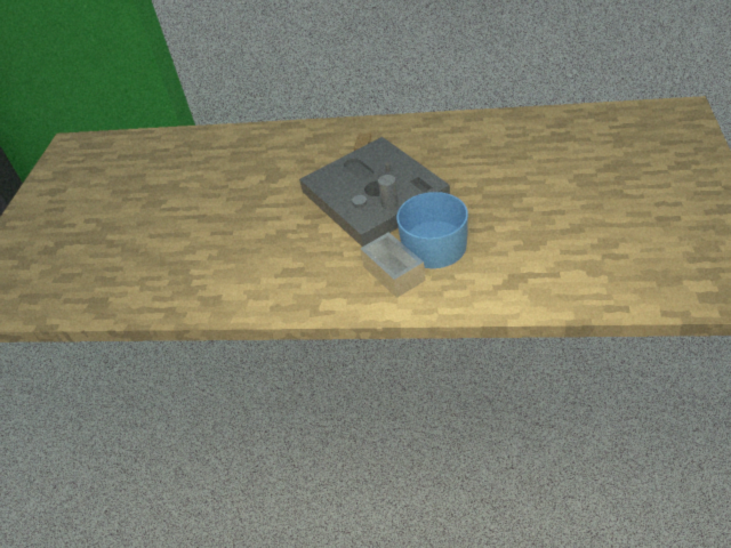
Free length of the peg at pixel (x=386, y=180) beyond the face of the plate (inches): 2.0 inches
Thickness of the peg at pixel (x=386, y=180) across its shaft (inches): 1.1 inches
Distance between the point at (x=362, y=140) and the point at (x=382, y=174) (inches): 5.8 inches
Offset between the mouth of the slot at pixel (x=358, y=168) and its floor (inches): 0.3 inches
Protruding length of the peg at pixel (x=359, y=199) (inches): 0.3 inches
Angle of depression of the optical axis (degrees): 45 degrees
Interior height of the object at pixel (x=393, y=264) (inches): 1.3 inches
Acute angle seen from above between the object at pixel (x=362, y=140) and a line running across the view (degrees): 80 degrees
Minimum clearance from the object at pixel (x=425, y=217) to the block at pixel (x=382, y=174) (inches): 0.8 inches
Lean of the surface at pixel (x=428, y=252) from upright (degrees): 3 degrees
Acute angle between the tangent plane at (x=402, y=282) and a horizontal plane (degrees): 89 degrees
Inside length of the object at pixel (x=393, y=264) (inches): 3.0 inches
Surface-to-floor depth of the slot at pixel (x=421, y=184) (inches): 0.5 inches
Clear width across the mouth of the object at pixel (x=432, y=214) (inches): 4.1 inches
